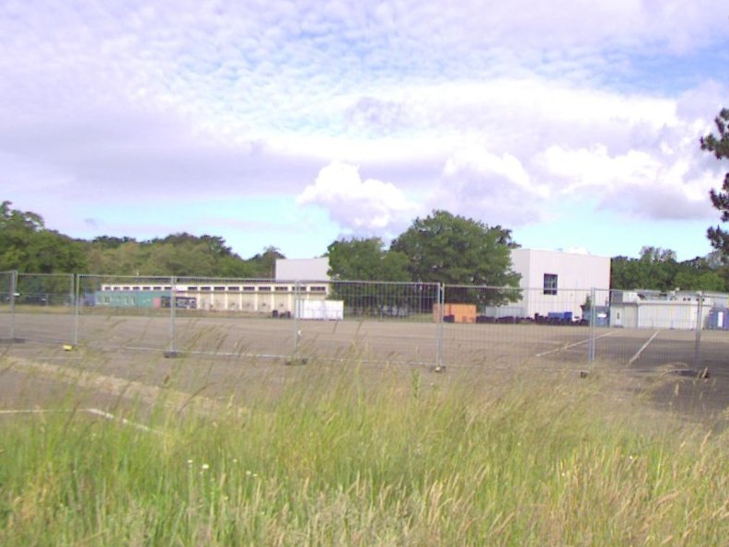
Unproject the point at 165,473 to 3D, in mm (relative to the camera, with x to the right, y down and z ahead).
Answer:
(-1151, 1134, 5381)

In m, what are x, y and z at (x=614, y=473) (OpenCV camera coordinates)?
(1.76, 1.35, 6.24)

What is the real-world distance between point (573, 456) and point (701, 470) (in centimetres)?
89

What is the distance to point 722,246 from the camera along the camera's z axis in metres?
24.5

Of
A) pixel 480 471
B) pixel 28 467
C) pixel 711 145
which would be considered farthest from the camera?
pixel 711 145

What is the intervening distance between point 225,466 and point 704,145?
23480mm

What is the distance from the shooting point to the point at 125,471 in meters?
4.87

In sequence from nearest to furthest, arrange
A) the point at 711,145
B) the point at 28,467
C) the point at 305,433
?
the point at 28,467 < the point at 305,433 < the point at 711,145

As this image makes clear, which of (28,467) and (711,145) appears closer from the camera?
(28,467)

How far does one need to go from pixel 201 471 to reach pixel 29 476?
1108 mm

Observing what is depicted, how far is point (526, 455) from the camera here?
5.20 meters

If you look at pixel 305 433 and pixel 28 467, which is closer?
pixel 28 467

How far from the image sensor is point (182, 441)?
20.2ft

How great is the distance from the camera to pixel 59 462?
17.1ft

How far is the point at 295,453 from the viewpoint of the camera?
5187mm

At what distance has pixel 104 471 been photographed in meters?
4.75

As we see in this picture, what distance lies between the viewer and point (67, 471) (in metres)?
4.97

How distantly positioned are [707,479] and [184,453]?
3684 mm

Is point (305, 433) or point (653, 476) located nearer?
point (305, 433)

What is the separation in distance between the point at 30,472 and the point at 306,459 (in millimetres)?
1524

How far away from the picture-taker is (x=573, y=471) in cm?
619

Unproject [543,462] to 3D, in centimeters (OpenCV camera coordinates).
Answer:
(113, 114, 559)

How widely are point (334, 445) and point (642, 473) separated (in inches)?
88.5
